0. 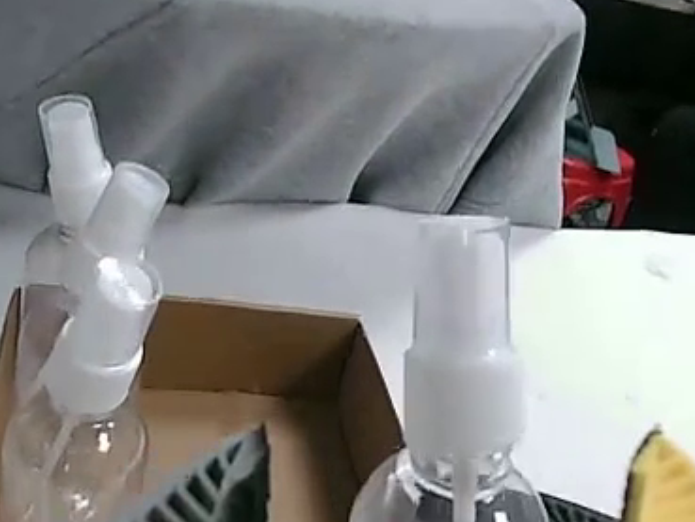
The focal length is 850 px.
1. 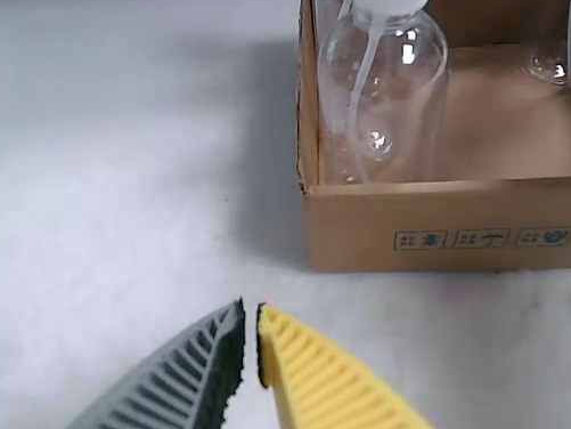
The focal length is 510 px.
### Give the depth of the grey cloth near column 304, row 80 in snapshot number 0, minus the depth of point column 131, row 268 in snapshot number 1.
16.2 cm

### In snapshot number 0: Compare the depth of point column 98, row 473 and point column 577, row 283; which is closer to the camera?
Point column 98, row 473

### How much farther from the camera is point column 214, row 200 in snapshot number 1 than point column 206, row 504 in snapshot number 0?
18.0 cm

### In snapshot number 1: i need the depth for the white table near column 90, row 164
31.0 cm

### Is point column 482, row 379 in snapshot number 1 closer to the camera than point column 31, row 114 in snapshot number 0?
Yep

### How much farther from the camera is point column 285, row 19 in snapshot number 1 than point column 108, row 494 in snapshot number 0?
11.2 cm

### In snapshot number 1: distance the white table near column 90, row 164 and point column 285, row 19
17.7 cm

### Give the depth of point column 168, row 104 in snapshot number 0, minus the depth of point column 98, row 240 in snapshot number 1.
13.8 cm

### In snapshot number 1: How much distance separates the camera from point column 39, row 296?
25.9 cm

